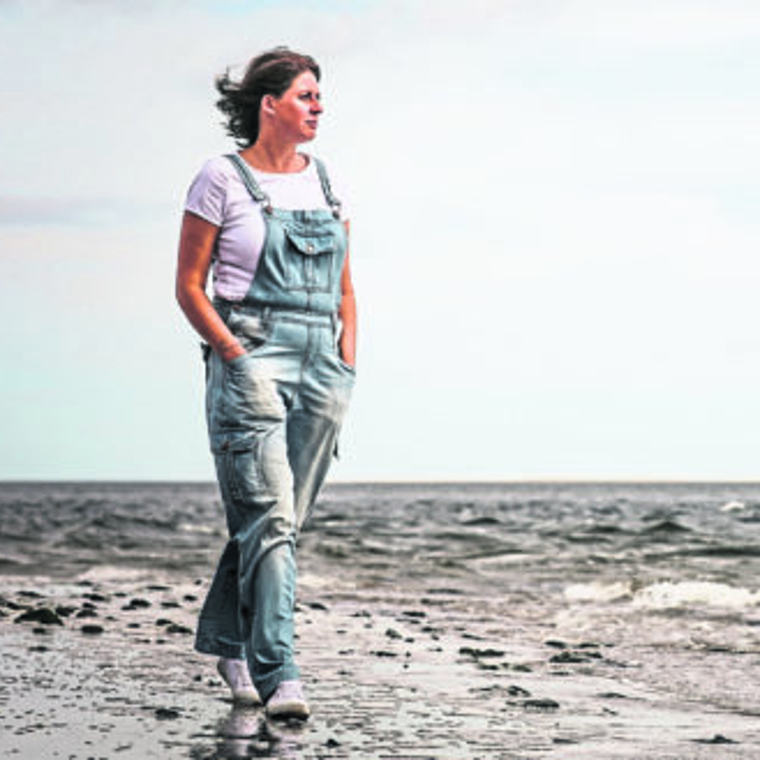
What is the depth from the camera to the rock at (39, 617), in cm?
977.3
